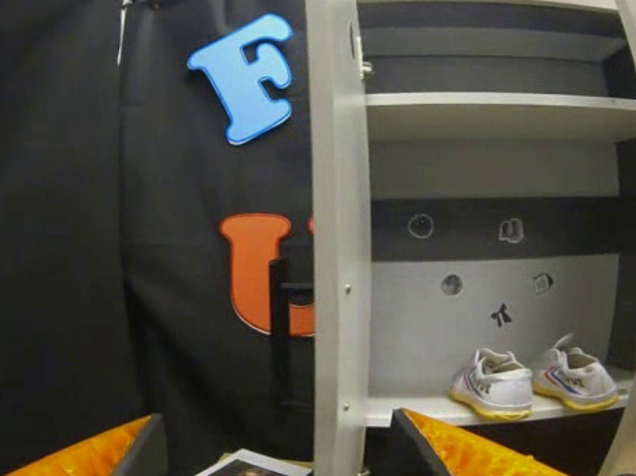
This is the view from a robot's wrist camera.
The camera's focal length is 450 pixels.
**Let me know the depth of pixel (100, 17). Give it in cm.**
Around 85.6 centimetres.

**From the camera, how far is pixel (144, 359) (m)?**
It's about 1.016 metres away.

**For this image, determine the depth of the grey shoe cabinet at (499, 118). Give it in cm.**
Roughly 54.7 centimetres from the viewpoint.

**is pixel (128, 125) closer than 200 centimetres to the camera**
yes

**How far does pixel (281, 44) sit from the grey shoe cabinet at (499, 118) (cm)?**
61.4 centimetres or so.

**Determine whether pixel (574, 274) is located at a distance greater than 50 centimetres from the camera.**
yes

